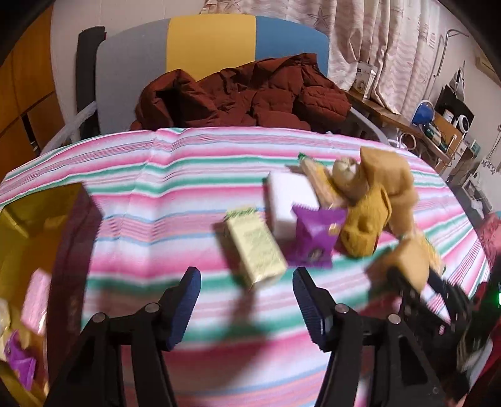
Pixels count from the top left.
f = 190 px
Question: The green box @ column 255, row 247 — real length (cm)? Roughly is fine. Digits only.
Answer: 6

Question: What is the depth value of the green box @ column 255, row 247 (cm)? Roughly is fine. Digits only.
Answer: 15

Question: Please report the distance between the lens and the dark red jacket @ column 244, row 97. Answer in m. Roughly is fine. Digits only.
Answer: 0.68

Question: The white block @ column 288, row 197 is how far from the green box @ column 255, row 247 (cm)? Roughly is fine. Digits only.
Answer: 9

